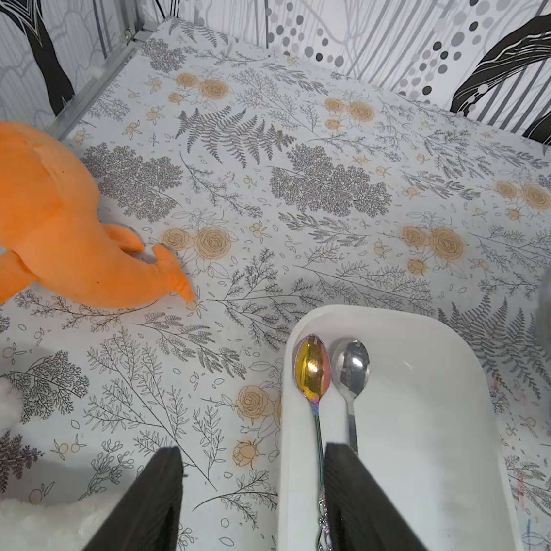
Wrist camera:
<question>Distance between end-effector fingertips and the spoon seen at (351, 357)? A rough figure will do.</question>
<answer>23 centimetres</answer>
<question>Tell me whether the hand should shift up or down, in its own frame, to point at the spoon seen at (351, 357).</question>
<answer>down</answer>
